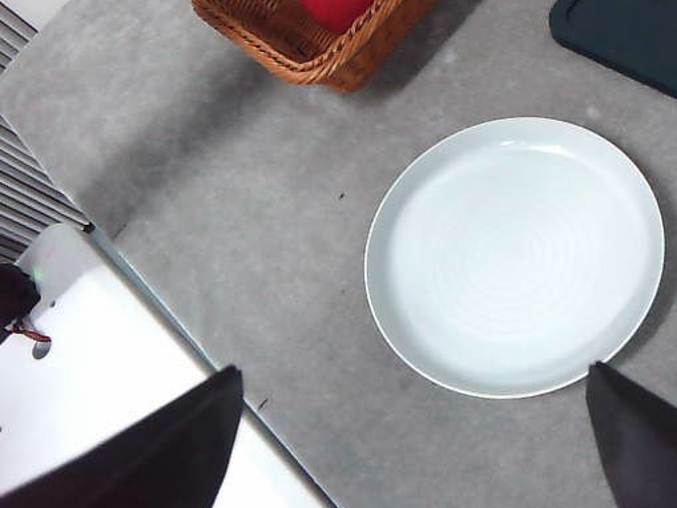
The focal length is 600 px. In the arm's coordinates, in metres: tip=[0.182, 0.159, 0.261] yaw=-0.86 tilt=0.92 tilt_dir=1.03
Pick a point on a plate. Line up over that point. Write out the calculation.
Plate: pixel (515, 246)
Where the gripper would land: (583, 494)
Offset right in the picture ≈ -0.023 m
Offset up in the picture ≈ 0.145 m
Picture right, in the arm's axes = (cos(yaw), sin(yaw)) = (cos(-0.86), sin(-0.86)) = (0.652, -0.758)
Picture up, in the arm's axes = (-sin(yaw), cos(yaw)) = (0.758, 0.652)
Move = offset right × picture right + offset up × picture up = -0.023 × (0.652, -0.758) + 0.145 × (0.758, 0.652) = (0.095, 0.112) m
Target = tip + move = (0.182, 0.159) + (0.095, 0.112) = (0.277, 0.271) m
Distance to move = √(0.095² + 0.112²) = 0.147 m
Lined up already (within 0.02 m)? 0.147 ≥ 0.02, so no
